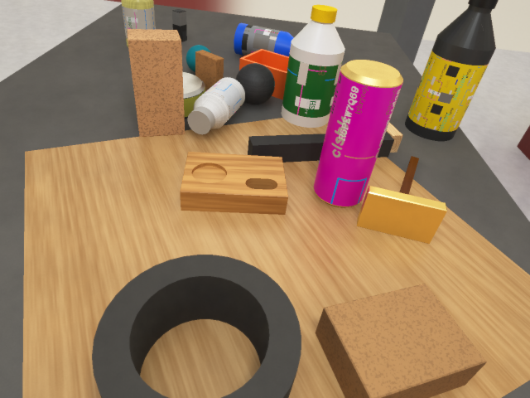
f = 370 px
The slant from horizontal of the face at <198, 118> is 90 degrees.
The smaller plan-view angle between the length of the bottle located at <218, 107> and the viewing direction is 14 degrees.
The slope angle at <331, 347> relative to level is 90 degrees.
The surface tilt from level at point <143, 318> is 90 degrees.
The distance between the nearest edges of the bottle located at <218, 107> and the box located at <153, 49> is 0.5 centimetres.
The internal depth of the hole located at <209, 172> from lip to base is 0.4 centimetres.
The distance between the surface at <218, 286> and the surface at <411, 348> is 12.6 centimetres.
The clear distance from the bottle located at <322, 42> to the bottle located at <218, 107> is 5.3 centimetres.
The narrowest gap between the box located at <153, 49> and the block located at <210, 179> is 7.3 centimetres.
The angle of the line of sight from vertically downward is 51 degrees.
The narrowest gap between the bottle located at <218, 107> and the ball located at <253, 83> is 0.6 centimetres.
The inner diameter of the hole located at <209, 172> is 3.4 centimetres.
